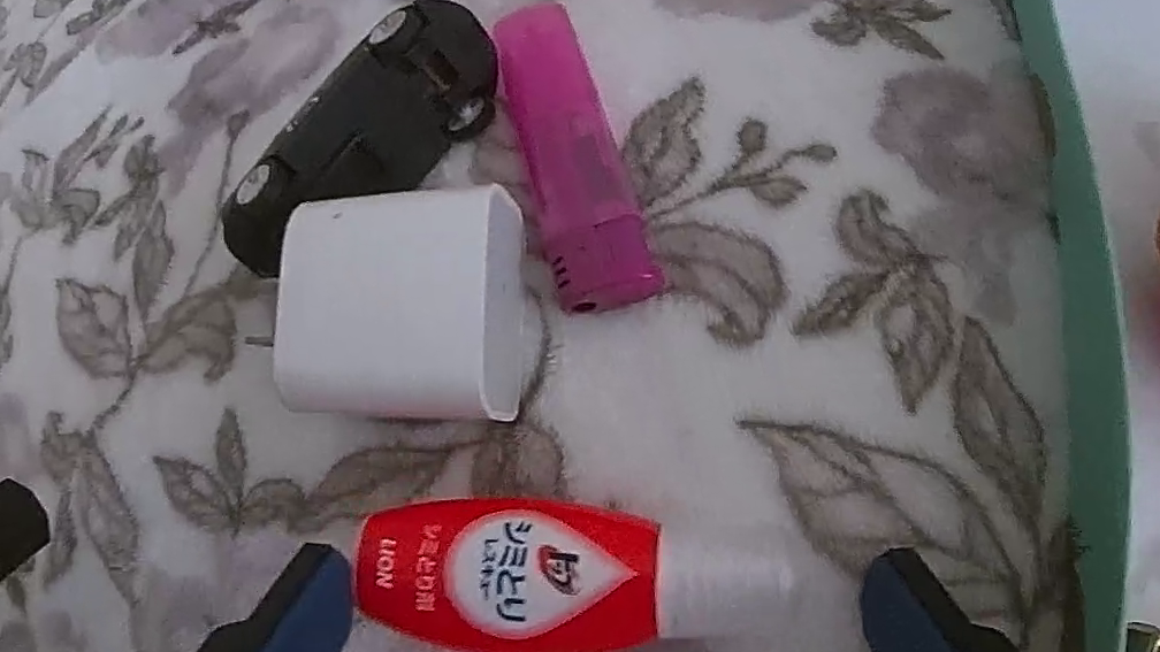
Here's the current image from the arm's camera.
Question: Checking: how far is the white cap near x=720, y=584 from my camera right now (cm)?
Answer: approximately 10.7 cm

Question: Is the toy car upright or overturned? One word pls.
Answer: Overturned

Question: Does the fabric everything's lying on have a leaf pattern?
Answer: Yes, it has leaves on it.

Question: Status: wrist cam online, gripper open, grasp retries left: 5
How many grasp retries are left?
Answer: 5 retries

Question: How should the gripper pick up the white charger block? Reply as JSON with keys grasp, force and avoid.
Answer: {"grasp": "across the flat sides of the body", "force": "moderate", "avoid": "metal prongs"}

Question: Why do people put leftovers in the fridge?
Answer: The cold slows bacteria growth, so the food stays safe to eat for longer.

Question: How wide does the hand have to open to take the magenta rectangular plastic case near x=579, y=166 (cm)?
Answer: approximately 2.0 cm

